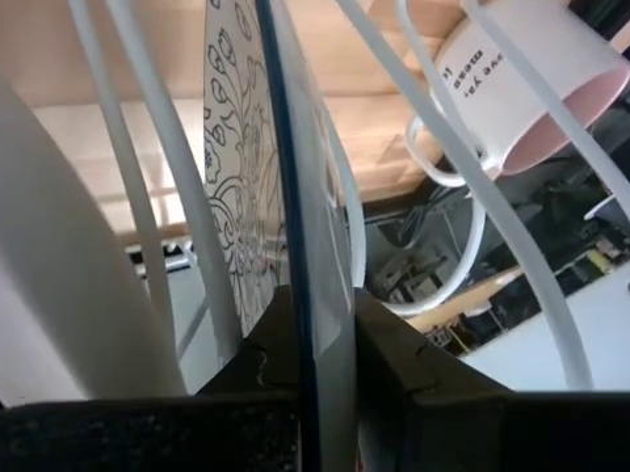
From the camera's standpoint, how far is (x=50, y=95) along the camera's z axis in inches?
7.14

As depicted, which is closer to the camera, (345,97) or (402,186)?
(345,97)

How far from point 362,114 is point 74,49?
20.2 cm

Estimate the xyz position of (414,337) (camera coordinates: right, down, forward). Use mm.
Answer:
(18, 18, 77)

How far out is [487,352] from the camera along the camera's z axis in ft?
0.58

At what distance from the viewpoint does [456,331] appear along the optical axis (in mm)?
3622

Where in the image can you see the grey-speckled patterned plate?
(235, 172)

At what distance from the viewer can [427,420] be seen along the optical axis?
5.1 cm

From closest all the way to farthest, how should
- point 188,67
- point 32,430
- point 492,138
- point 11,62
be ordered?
point 32,430 < point 11,62 < point 188,67 < point 492,138

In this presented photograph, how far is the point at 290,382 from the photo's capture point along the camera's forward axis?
6.1cm

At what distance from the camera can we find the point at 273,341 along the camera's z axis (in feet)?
0.24

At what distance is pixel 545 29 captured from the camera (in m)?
0.26

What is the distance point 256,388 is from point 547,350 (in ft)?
0.49

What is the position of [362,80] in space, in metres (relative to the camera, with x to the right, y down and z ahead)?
(0.032, -0.104, 0.287)

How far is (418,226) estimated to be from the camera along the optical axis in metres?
0.49

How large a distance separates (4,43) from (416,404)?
0.19 metres

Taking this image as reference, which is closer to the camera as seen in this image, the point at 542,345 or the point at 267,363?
the point at 267,363
